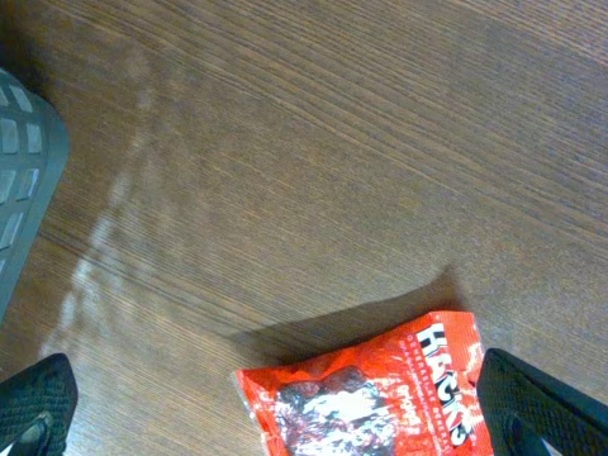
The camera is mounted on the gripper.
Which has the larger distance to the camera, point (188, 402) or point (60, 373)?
point (188, 402)

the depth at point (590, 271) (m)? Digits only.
0.282

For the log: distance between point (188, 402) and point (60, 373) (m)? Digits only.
0.261

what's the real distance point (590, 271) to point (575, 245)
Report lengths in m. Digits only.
0.021

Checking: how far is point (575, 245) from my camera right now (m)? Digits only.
0.280

